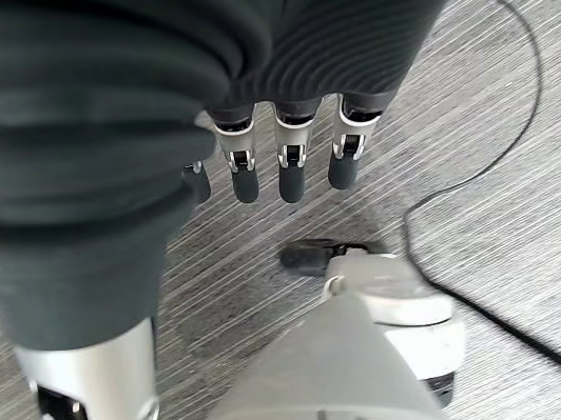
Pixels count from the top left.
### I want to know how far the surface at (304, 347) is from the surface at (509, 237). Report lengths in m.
0.551 metres.

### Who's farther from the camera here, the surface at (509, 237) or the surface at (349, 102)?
The surface at (509, 237).

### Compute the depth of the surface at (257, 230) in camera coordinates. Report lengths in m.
0.642 metres.

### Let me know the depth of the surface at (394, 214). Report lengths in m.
0.605 metres.

